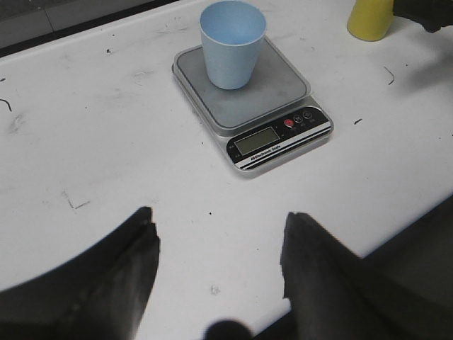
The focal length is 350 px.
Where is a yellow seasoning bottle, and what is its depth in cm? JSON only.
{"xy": [370, 20], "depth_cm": 52.9}
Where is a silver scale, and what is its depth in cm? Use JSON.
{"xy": [265, 123], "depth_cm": 44.0}
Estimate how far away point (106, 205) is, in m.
0.394
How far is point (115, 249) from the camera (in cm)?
8.8
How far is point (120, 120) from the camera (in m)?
0.457
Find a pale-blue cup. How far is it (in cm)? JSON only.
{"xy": [231, 25], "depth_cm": 42.5}
